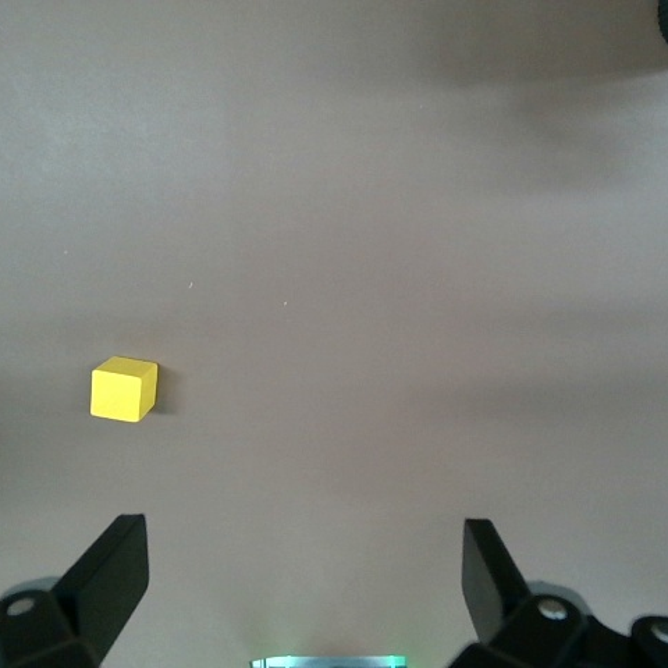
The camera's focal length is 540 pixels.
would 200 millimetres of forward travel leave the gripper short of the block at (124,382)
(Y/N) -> Y
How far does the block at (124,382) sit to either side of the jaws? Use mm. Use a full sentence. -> To be in line with the block at (124,382), the fingertips should slide 204 millimetres to the left.
